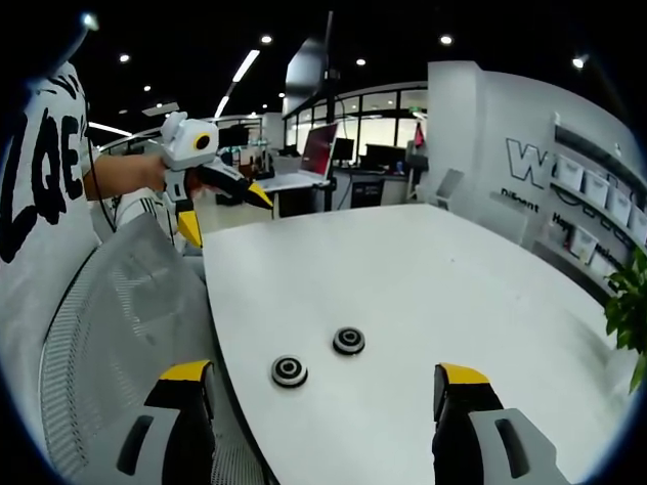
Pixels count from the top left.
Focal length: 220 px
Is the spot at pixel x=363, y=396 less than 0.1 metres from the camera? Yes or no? No.
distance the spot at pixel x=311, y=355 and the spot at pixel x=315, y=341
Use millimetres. 26
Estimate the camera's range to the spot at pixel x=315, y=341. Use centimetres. 28.2
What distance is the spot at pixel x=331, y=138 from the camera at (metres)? 0.761
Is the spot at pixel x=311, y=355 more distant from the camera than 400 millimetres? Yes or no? No.
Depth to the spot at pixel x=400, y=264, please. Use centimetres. 49.4
